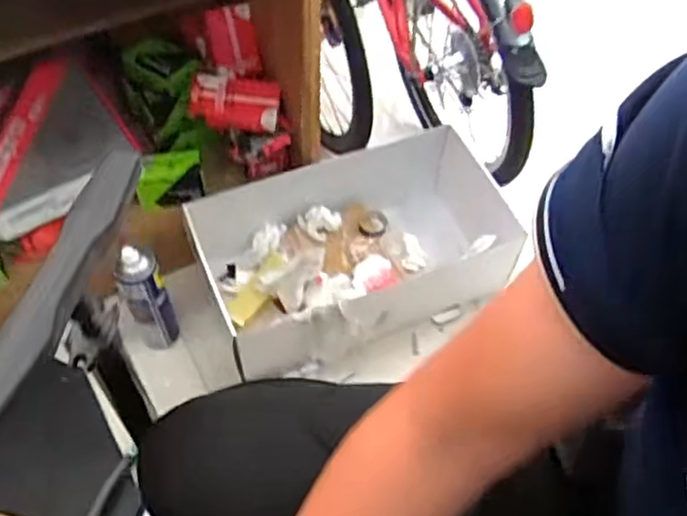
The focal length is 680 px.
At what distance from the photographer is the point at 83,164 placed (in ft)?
3.69

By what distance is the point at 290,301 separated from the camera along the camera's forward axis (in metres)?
1.13

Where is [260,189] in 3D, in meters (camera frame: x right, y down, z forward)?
(-0.144, -0.119, 1.178)

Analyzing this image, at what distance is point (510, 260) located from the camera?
111.3 centimetres

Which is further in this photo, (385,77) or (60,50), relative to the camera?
(385,77)

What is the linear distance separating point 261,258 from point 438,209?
1.143ft

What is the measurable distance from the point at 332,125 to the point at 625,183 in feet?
3.53

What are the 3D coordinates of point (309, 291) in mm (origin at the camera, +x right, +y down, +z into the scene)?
(-59, 57, 1155)

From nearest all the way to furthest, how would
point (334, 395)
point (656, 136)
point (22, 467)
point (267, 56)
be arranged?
point (656, 136), point (334, 395), point (22, 467), point (267, 56)

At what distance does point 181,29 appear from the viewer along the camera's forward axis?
3.943 feet

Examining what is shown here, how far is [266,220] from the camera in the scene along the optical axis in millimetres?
1243

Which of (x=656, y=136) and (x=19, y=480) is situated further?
(x=19, y=480)

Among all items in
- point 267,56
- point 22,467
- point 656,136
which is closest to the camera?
point 656,136

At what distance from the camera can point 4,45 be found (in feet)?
3.46

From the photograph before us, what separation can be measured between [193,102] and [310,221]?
11.68 inches

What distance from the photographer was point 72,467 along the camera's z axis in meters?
1.11

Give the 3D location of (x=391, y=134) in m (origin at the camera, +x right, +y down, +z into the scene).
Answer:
(0.115, -0.294, 1.617)

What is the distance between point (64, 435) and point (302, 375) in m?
0.41

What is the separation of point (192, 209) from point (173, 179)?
0.06 metres

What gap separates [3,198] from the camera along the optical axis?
106.4 centimetres

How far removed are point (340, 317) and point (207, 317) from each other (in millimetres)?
310

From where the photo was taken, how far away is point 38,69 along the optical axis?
1119 millimetres

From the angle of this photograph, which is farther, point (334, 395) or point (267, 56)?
point (267, 56)
